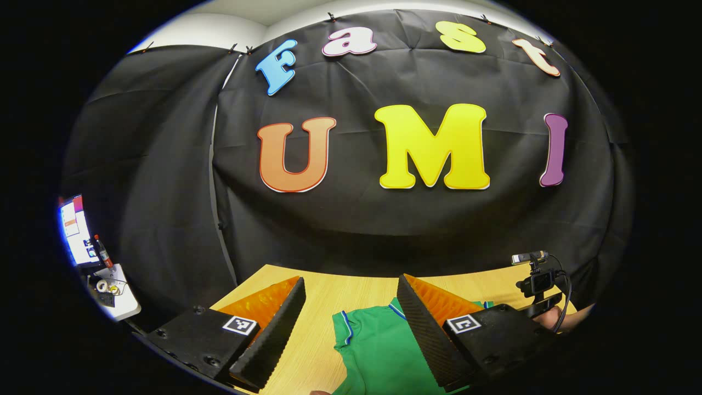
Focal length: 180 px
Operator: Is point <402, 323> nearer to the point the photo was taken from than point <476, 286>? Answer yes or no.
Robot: Yes
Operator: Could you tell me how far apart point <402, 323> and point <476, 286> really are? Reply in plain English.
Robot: They're about 0.263 m apart.
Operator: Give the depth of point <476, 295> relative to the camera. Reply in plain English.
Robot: Estimated at 0.307 m.
